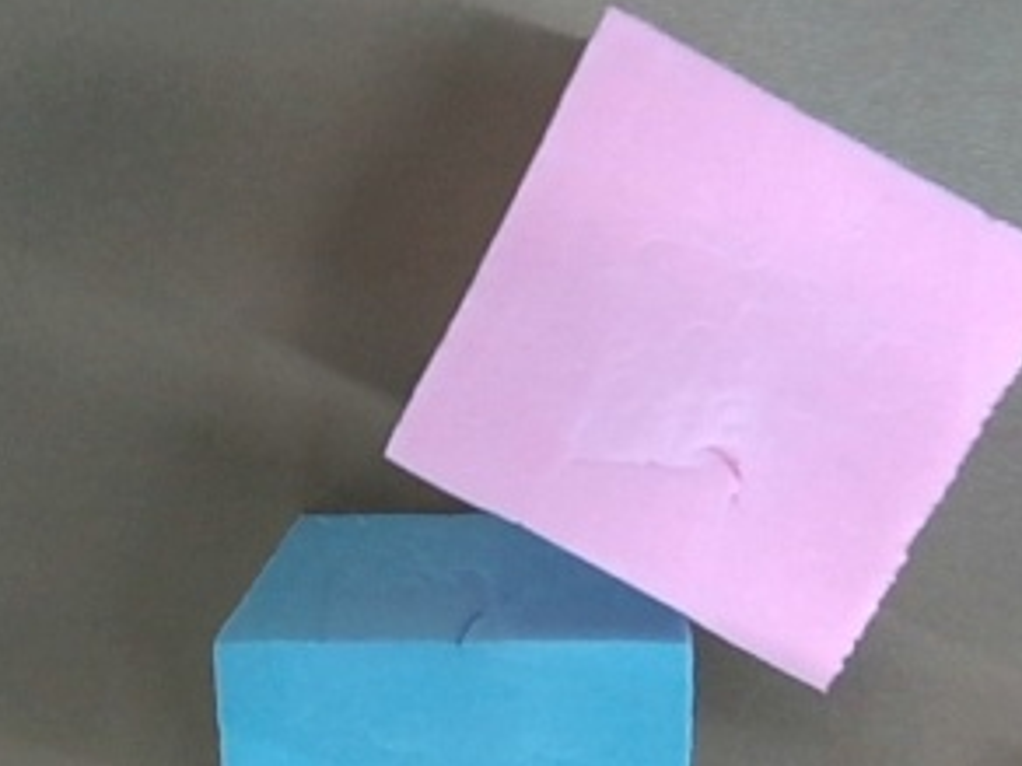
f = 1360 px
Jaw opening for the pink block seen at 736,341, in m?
Roughly 0.061 m.
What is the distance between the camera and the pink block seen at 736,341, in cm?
Roughly 15.9 cm.
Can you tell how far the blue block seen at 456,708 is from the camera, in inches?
Roughly 6.8 in.
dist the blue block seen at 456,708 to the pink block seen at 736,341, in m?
Roughly 0.059 m.
